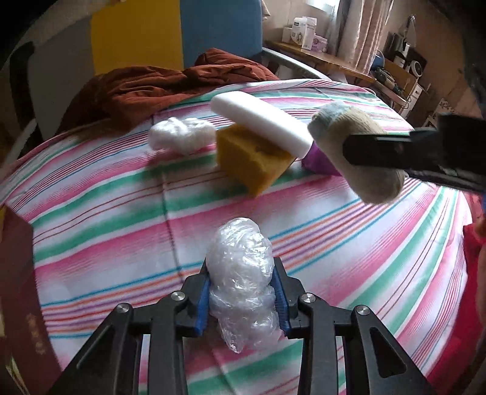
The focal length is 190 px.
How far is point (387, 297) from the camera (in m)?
0.117
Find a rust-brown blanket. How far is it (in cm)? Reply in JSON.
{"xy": [158, 88], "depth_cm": 20.6}
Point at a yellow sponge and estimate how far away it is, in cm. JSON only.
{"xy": [252, 158], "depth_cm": 14.2}
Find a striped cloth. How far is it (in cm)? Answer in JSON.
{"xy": [121, 212], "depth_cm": 13.8}
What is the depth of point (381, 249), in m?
0.144
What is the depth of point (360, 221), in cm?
16.0
